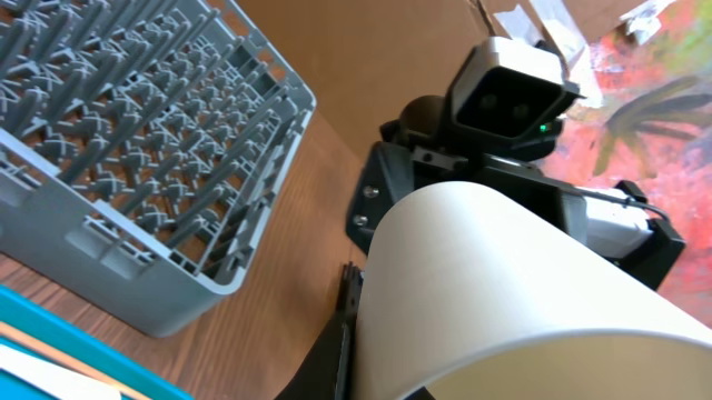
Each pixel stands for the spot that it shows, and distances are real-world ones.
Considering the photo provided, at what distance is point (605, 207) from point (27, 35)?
0.601 m

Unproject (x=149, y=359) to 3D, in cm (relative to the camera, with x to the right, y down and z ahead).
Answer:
(-19.5, 14.9, 33.6)

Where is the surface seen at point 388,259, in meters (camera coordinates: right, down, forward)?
(0.009, 0.016, 0.101)

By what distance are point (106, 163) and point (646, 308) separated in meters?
0.455

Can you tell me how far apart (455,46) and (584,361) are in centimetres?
88.0

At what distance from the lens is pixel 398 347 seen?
0.066m

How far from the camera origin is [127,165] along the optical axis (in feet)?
1.300

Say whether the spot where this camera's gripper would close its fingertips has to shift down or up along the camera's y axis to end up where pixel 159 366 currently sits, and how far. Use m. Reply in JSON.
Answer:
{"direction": "down", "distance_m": 0.124}

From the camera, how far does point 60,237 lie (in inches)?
11.03

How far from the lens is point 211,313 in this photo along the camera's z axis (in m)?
0.411

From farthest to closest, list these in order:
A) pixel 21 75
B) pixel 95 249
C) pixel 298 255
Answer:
pixel 298 255, pixel 21 75, pixel 95 249

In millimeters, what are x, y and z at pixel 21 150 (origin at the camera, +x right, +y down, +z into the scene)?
(-226, -34, 241)

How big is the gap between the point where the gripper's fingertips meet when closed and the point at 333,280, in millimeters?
548

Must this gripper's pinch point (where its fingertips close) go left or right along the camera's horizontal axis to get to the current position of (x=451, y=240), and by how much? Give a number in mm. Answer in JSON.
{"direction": "right", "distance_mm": 24}

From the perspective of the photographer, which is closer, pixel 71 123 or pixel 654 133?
pixel 71 123

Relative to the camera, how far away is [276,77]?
683mm

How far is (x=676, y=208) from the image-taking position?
101.7cm

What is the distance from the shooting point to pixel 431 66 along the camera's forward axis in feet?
2.895

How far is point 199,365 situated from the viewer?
0.372 meters

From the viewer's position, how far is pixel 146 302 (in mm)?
318

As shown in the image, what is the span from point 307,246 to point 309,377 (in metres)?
0.567

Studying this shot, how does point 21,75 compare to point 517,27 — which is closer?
point 21,75

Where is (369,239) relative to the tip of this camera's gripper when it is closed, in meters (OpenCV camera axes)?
(0.008, -0.012, 0.108)

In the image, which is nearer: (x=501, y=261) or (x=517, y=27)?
(x=501, y=261)

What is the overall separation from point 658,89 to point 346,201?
80.8cm

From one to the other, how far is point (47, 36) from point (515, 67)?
0.454m

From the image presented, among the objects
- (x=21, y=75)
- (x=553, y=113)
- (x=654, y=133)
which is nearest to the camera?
(x=553, y=113)
